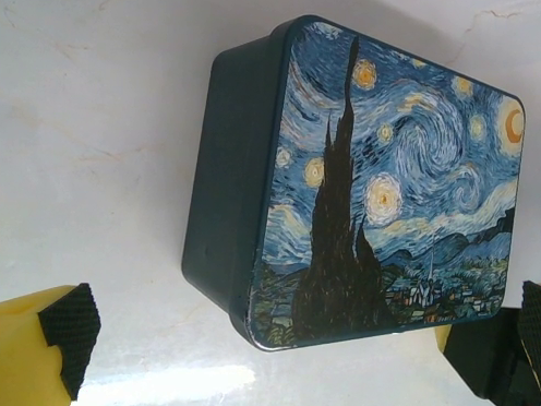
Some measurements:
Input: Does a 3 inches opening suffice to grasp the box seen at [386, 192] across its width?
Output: no
